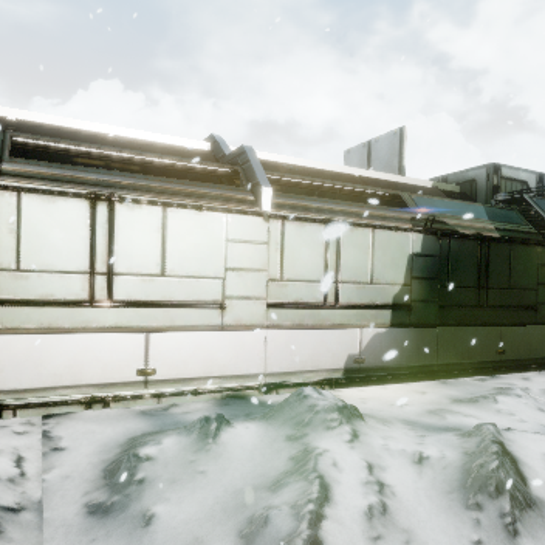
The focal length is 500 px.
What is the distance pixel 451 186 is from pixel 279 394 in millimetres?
8680

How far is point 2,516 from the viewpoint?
14.2ft

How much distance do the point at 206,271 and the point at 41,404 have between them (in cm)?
277

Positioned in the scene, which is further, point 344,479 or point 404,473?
point 404,473

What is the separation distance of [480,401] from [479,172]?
7823mm

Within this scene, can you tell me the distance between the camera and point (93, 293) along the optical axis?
6805 mm

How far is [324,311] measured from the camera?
325 inches

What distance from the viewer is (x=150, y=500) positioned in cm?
443

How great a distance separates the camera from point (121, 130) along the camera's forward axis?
1005cm

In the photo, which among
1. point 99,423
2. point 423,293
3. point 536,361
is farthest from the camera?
point 536,361

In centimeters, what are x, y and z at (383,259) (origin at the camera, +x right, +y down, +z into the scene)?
(202, -22, 876)

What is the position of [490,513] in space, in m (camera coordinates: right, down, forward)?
(1.94, 2.14, 4.14)

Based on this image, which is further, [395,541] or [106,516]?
[106,516]

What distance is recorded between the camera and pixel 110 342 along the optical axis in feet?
22.6

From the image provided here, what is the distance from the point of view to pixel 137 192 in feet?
24.4

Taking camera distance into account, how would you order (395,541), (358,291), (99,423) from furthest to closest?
(358,291), (99,423), (395,541)

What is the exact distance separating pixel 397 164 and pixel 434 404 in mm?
10596

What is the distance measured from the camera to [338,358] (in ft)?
27.4

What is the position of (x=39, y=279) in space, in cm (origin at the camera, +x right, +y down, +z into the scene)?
(-291, 11, 656)

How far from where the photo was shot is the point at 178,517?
4.18m

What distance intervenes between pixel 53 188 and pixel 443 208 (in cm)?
757

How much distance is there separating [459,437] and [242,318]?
11.9 feet

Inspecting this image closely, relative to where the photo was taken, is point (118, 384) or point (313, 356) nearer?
point (118, 384)
